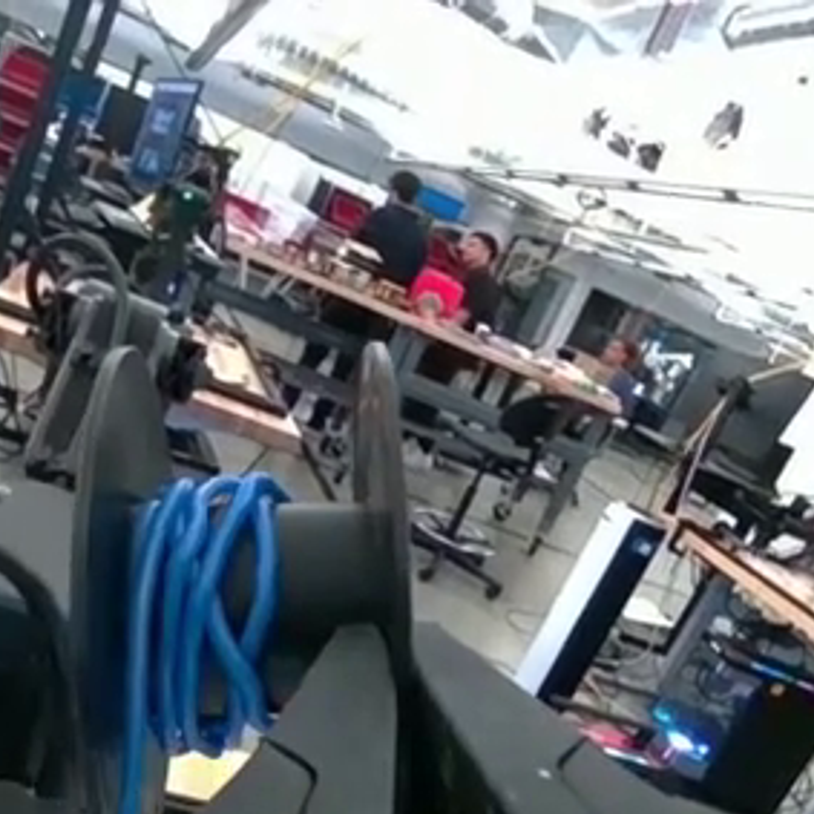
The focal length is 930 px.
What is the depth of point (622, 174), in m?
5.19
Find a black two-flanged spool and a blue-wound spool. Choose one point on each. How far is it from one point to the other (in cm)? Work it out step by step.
Black two-flanged spool: pixel (343, 542), depth ≈ 12.1 cm
Blue-wound spool: pixel (197, 519), depth ≈ 12.4 cm
Difference across the image ≈ 2.0 cm
Depth difference = 12.4 − 12.1 = 0.3 cm
Distance = √(difference across the image² + depth difference²) = √(2.0² + 0.3²) = 2.0 cm
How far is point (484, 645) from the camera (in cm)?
369.1
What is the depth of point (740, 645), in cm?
332.5
